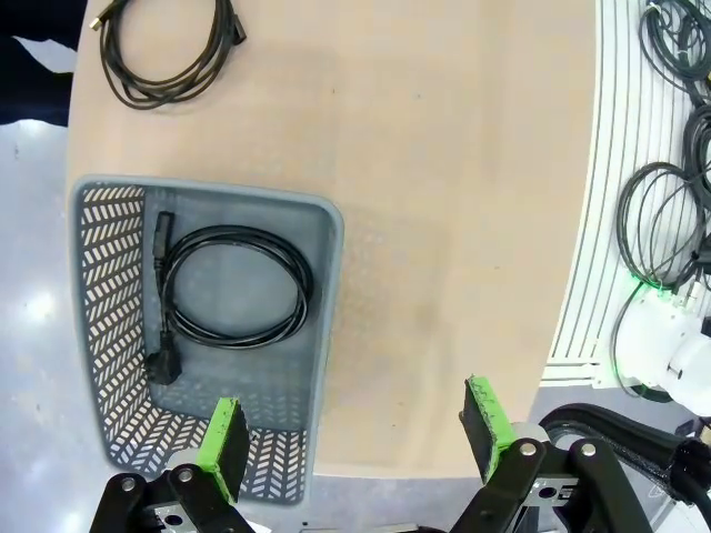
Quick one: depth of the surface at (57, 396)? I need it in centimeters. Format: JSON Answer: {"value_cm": 145.2}
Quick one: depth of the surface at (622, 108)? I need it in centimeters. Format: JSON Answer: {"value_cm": 50.7}
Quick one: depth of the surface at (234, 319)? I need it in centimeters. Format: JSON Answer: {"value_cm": 42.1}
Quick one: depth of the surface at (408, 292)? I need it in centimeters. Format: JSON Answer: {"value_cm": 42.3}
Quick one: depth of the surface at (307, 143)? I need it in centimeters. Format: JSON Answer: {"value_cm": 37.7}
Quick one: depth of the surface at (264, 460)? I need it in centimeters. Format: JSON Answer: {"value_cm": 40.5}
